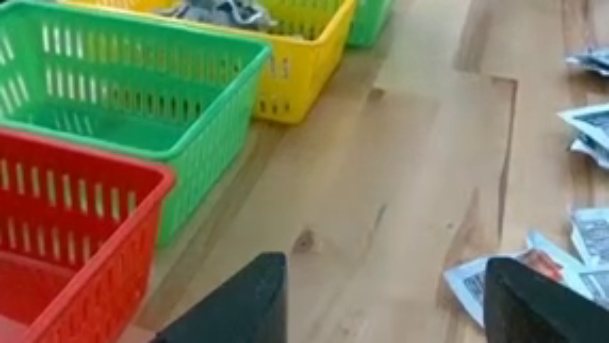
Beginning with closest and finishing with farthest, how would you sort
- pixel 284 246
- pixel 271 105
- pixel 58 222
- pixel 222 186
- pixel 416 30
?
pixel 58 222
pixel 284 246
pixel 222 186
pixel 271 105
pixel 416 30

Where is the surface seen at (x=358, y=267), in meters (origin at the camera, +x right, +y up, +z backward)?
(0.025, -0.043, -0.312)

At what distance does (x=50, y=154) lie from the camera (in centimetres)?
27.6

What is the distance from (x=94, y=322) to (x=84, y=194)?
0.060 m

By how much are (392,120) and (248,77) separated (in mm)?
114

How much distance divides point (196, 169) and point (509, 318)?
23.9cm

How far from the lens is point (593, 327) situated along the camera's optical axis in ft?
0.258

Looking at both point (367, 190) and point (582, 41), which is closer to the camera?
point (367, 190)

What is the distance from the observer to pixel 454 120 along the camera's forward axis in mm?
424

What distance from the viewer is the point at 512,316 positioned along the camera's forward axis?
0.093 meters

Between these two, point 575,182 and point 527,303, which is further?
point 575,182

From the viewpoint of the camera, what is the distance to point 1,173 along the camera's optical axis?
0.953ft

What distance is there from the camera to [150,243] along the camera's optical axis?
26.6cm

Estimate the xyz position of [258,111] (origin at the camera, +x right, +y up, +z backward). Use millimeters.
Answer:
(-27, 35, -408)

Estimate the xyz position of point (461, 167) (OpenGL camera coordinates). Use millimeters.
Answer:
(87, 2, -382)

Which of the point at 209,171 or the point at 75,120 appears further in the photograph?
the point at 75,120

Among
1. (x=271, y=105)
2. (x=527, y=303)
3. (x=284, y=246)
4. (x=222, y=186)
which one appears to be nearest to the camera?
(x=527, y=303)

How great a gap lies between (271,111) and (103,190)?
0.492 ft

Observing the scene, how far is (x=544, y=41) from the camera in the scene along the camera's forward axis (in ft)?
1.739

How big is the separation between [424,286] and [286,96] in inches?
5.75

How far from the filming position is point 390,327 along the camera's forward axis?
0.930 feet

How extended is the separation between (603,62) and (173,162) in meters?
0.343

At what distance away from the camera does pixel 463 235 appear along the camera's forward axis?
333mm
